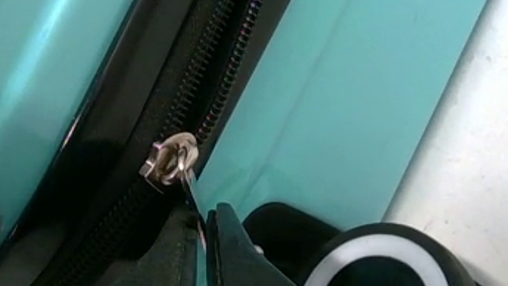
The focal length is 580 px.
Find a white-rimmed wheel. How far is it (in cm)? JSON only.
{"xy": [380, 269], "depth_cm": 15.9}
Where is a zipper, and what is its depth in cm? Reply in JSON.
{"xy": [196, 106], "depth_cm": 14.3}
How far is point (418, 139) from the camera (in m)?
0.212
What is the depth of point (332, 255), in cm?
17.0
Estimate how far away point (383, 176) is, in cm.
20.4
